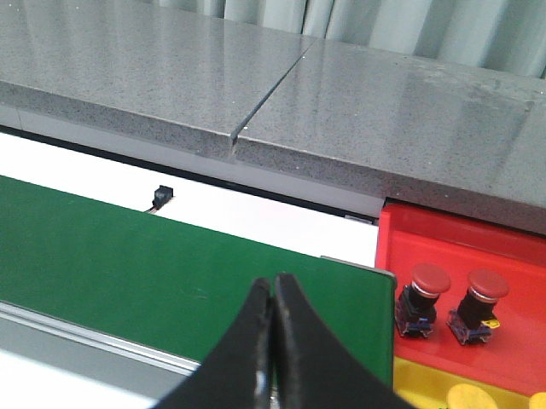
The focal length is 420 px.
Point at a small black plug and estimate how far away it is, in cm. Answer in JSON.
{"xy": [164, 193], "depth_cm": 59.4}
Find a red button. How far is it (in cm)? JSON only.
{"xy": [486, 281], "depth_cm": 41.4}
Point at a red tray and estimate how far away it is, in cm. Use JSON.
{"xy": [415, 234], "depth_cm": 58.9}
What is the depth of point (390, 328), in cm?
36.8
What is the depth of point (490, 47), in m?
1.05
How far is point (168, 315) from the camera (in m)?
0.35
